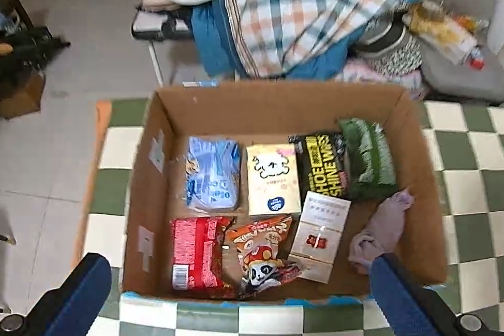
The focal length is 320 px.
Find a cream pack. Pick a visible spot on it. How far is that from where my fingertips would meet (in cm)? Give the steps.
Where the fingertips would meet: at (238, 244), depth ≈ 13.1 cm
Cream pack: at (271, 178), depth ≈ 39.2 cm
Ahead = object depth - fingertip depth = 39.2 - 13.1 = 26.1 cm
Right of the fingertips ≈ 4.1 cm
Down from the fingertips ≈ -1.5 cm
Total distance = sqrt(ahead^2 + right^2 + down^2) = sqrt(26.1^2 + 4.1^2 + (-1.5)^2) = 26.5 cm
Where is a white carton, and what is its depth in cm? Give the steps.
Location: (319, 234)
Opposite edges: (306, 279), (329, 197)
Apparent size = sqrt((329 - 306)^2 + (279 - 197)^2) = 85 px
Actual size ≈ 10.5 cm
Distance from the camera = focal length * actual size / apparent size = 320 * 10.5 / 85 = 39.5 cm
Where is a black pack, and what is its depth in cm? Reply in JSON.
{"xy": [322, 167], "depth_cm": 41.7}
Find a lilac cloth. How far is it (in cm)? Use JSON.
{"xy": [381, 232], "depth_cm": 35.1}
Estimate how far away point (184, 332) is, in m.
0.359
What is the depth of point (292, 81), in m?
0.381
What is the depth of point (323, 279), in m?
0.357
